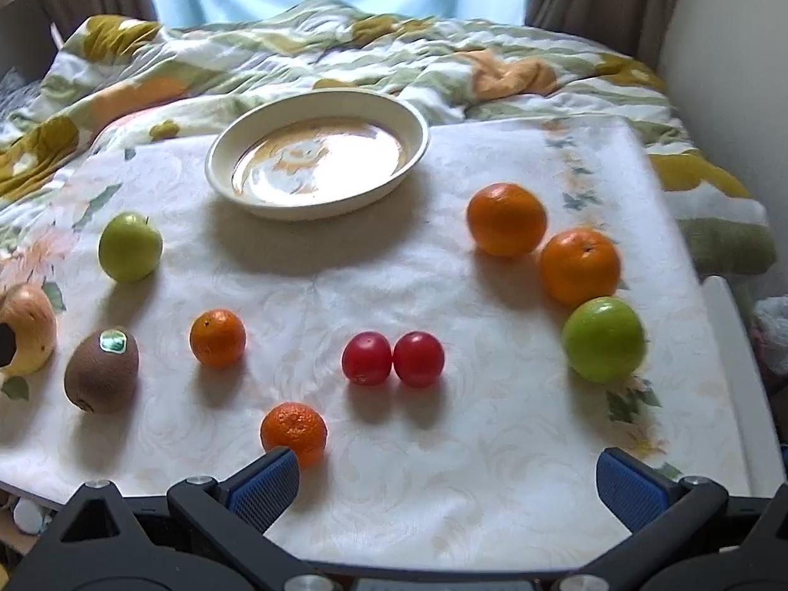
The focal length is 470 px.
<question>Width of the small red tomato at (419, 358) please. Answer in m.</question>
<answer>Around 0.029 m.</answer>
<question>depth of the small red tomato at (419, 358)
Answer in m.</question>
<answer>Around 0.262 m.</answer>
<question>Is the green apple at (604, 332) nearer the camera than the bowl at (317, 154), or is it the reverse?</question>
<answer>The green apple.</answer>
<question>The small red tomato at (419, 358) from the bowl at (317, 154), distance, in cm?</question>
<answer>Around 24.7 cm.</answer>
